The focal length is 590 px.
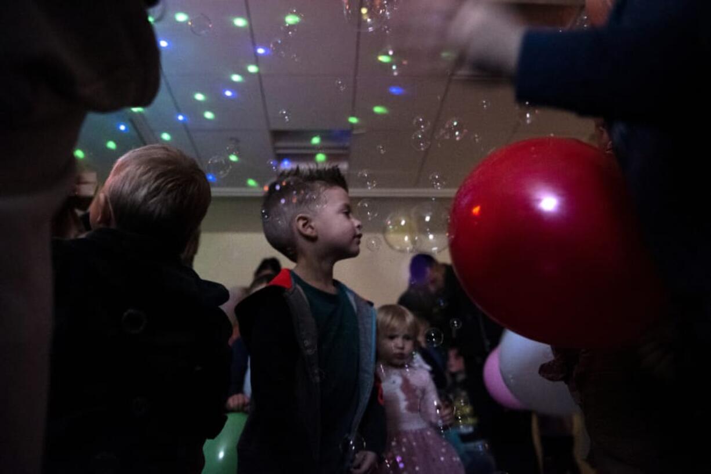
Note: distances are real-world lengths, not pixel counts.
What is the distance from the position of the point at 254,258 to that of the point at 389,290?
1.13m

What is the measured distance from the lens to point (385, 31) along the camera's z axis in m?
2.05

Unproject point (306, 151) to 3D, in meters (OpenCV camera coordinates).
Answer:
(-0.34, -0.59, 4.05)

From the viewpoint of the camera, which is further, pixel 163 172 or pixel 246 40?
pixel 246 40

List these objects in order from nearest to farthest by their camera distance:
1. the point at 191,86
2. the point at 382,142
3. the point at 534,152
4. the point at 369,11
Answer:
the point at 534,152 → the point at 369,11 → the point at 191,86 → the point at 382,142

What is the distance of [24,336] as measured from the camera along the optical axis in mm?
583

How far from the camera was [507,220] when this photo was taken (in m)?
0.73

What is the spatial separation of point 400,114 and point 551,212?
9.61 feet

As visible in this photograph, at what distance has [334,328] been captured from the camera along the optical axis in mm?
1364

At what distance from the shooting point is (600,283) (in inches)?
26.9

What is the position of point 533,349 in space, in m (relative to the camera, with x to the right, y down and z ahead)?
(0.47, 0.30, 1.57)

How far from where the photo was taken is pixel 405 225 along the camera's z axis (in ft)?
8.84

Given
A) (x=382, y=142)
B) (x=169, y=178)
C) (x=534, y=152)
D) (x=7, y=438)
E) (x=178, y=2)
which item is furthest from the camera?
(x=382, y=142)

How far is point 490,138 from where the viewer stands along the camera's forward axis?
3850 mm

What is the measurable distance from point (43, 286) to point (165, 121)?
3.23 meters

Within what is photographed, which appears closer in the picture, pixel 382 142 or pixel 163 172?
pixel 163 172

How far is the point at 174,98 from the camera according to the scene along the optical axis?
134 inches

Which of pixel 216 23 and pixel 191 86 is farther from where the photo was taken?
pixel 191 86

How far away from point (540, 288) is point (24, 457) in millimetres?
586

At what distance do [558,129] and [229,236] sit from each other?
2.66 meters

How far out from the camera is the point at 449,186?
14.9 ft

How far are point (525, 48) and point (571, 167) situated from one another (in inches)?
7.8

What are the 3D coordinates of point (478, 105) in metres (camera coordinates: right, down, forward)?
(0.72, -0.77, 3.46)
